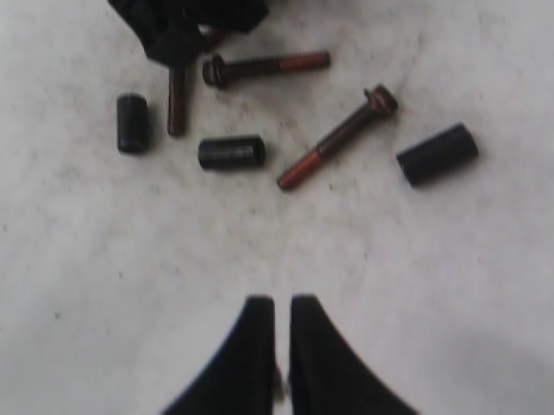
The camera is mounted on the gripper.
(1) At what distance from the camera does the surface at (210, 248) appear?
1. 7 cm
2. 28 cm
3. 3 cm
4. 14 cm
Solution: 2
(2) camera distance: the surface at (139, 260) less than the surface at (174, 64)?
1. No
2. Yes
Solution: 1
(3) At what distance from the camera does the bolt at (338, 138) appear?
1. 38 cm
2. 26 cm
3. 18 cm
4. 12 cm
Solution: 2
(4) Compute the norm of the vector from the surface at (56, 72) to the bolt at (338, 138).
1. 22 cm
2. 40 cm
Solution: 1
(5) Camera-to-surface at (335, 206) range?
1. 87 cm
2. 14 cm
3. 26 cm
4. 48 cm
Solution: 3
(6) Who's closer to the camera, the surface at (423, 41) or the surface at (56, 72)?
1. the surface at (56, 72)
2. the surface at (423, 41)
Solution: 2
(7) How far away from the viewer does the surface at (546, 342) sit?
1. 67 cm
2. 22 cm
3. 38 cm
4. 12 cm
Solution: 2
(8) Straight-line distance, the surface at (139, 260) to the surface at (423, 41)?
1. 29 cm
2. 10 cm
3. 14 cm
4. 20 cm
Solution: 4
